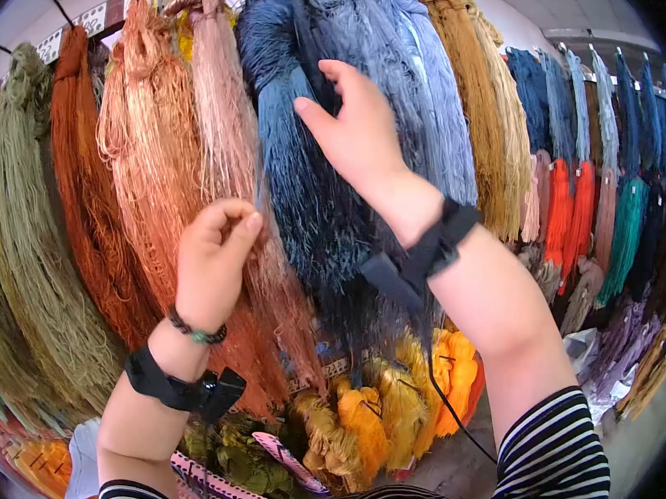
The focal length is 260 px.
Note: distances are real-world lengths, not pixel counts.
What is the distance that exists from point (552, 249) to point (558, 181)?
0.437 meters

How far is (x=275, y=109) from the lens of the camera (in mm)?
237

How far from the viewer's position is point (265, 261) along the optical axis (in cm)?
31.3

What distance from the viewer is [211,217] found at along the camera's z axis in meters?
0.204

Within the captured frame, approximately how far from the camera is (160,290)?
264 mm

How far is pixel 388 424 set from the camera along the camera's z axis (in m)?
0.587

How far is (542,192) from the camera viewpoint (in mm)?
1234

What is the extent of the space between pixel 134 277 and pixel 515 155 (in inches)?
26.36

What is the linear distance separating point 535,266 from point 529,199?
45.3 cm

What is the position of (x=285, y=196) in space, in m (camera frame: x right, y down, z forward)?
(-0.051, -0.057, 0.273)

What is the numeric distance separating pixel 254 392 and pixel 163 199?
33.6 centimetres

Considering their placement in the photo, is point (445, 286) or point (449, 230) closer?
point (449, 230)

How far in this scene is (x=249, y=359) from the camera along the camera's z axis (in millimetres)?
360

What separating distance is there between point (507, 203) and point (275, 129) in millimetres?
450

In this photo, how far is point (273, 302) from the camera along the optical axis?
34.1 centimetres

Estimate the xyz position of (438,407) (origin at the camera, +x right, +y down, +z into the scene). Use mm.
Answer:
(316, 463, 617)

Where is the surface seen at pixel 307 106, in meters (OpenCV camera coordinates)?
(-0.023, -0.137, 0.222)

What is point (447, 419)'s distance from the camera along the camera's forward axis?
2.141ft

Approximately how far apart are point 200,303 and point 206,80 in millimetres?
254
